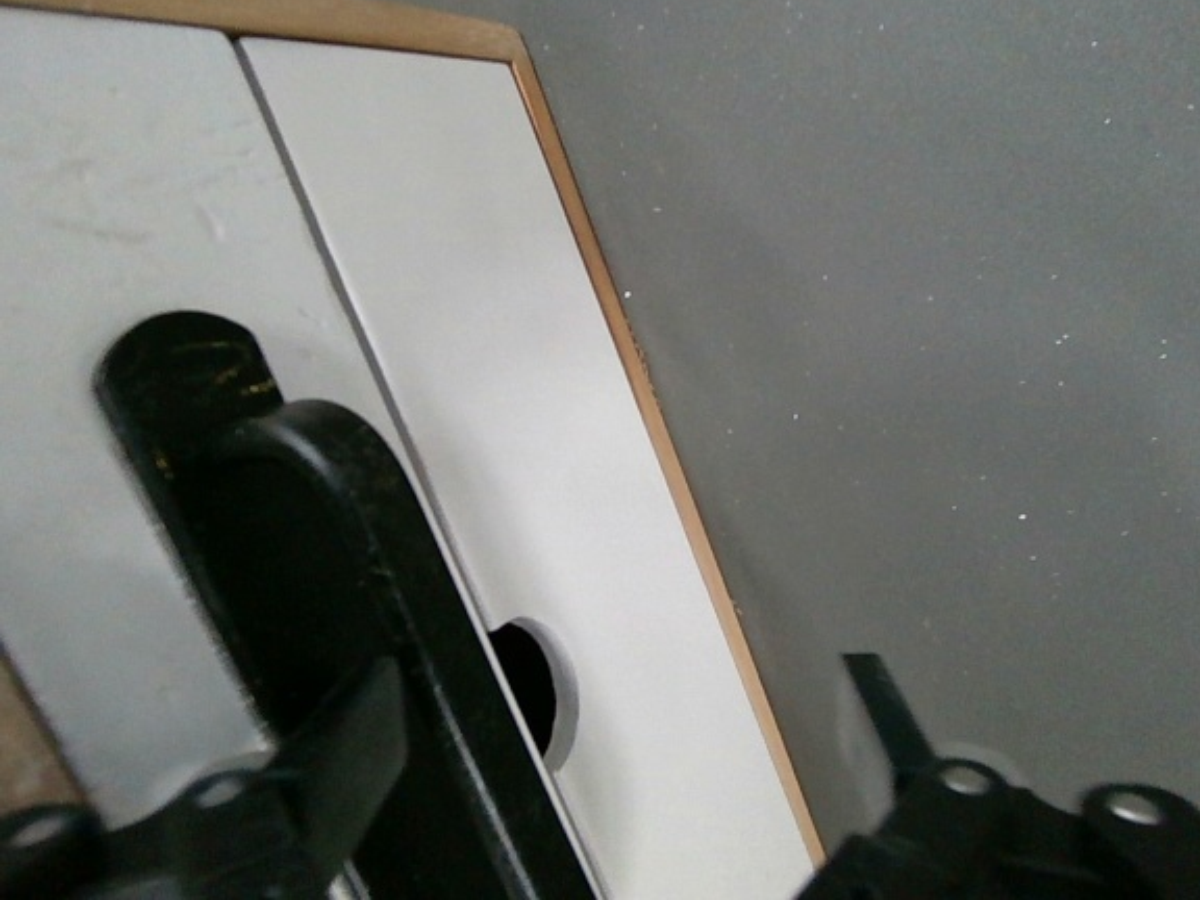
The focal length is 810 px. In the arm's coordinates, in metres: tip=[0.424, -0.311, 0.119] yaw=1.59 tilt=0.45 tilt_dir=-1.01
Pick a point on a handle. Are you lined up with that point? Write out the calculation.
Handle: pixel (311, 590)
Spot straight below the gripper: (622, 714)
Gap right in the picture ≈ -0.037 m
Gap up in the picture ≈ 0.041 m
Picture right, in the arm's axes = (cos(yaw), sin(yaw)) = (cos(1.59), sin(1.59)) = (-0.019, 1.000)
Picture up, in the arm's axes = (-sin(yaw), cos(yaw)) = (-1.000, -0.019)
Move = gap right · picture right + gap up · picture up = -0.037 · (-0.019, 1.000) + 0.041 · (-1.000, -0.019) = (-0.040, -0.038) m
Target = tip + move = (0.424, -0.311) + (-0.040, -0.038) = (0.384, -0.349) m
Distance to move = √((-0.040)² + (-0.038)²) = 0.055 m
Lined up (within 0.02 m)? 0.055 ≥ 0.02, so no
